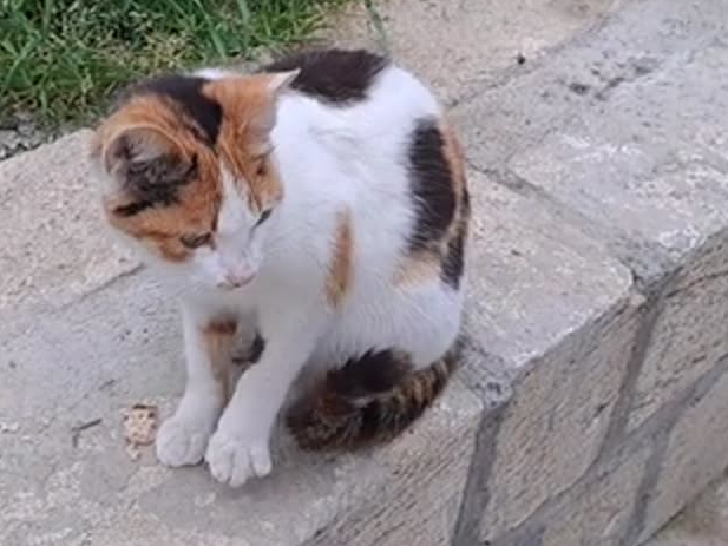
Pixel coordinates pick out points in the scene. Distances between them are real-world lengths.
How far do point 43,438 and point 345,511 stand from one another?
11.4 inches

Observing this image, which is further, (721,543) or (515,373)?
(721,543)

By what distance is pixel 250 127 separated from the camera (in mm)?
1239

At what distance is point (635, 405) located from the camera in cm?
197

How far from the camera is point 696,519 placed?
2342mm

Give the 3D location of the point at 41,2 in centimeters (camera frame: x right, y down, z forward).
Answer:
(-42, -35, 209)

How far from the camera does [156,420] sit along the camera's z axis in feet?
5.01

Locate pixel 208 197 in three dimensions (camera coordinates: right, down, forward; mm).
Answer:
(-118, -57, 1217)

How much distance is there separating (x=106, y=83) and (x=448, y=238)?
2.23ft

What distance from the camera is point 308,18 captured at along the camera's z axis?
7.07 feet

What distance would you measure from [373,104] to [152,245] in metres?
0.29

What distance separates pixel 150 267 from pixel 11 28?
2.73ft

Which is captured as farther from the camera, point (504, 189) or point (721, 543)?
point (721, 543)

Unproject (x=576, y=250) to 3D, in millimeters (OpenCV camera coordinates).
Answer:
(236, -25, 1805)

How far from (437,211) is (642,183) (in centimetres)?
53

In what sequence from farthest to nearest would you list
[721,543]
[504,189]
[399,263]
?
[721,543]
[504,189]
[399,263]

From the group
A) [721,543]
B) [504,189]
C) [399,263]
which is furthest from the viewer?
[721,543]

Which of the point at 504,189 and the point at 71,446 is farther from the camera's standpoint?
the point at 504,189

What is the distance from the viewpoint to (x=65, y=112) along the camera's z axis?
78.4 inches

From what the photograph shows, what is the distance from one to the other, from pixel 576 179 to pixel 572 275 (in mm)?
187

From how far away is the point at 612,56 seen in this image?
216 cm

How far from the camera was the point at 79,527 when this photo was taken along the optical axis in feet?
4.62

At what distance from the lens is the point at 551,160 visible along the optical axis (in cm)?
194
